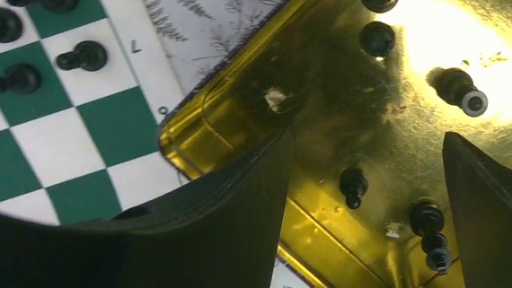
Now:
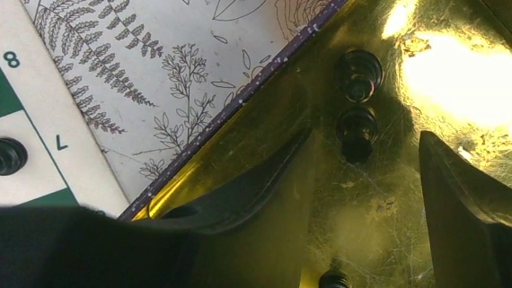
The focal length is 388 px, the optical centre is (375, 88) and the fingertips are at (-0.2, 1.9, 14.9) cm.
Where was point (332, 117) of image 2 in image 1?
[356, 30]
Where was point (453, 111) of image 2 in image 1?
[456, 32]
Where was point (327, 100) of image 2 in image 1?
[353, 16]
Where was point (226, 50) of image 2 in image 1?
out of view
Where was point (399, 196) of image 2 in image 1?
[410, 102]
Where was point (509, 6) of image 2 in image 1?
out of view
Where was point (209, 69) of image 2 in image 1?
out of view
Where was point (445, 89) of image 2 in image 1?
[451, 11]
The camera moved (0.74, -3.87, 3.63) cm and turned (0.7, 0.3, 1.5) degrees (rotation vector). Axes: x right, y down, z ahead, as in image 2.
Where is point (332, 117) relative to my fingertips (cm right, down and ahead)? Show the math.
In image 1: (356, 30)
Lens distortion: small
Without the rotation = (356, 30) rotated by (-0.7, -0.3, -1.5) degrees = (353, 35)
Parallax in y = 35 - 117 = -82 px
Pixels from centre = 35 - 88 = -53 px
Depth = (focal length · move down - pixels from centre · move ahead) / parallax = (388 · (-3.87) - (-53) · 3.63) / (-82) = (-1501.56 - (-192.39)) / (-82) = -1309.17 / (-82) = 16.0 cm
Right of the camera = (x - centre x) · depth / focal length = (332 - 375) · 16.0 / 388 = -1.8 cm
Down from the camera = (y - centre y) · depth / focal length = (117 - 88) · 16.0 / 388 = 1.2 cm
From the fingertips = (right, down, depth) - fingertips = (-1.8, 1.2, 16.0) - (-0.2, 1.9, 14.9) = (-1.6, -0.7, 1.1) cm
If I closed now, would that point be between the fingertips? maybe
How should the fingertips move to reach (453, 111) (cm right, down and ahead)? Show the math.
In image 1: (456, 32)
Lens distortion: small
Without the rotation = (456, 32) rotated by (-0.7, -0.3, -1.5) degrees = (452, 35)
Parallax in y = 35 - 111 = -76 px
Pixels from centre = 35 - 88 = -53 px
Depth = (focal length · move down - pixels from centre · move ahead) / parallax = (388 · (-3.87) - (-53) · 3.63) / (-76) = (-1501.56 - (-192.39)) / (-76) = -1309.17 / (-76) = 17.2 cm
Right of the camera = (x - centre x) · depth / focal length = (453 - 375) · 17.2 / 388 = 3.5 cm
Down from the camera = (y - centre y) · depth / focal length = (111 - 88) · 17.2 / 388 = 1.0 cm
From the fingertips = (right, down, depth) - fingertips = (3.5, 1.0, 17.2) - (-0.2, 1.9, 14.9) = (3.7, -0.9, 2.3) cm
If I closed now, would that point be between the fingertips? no
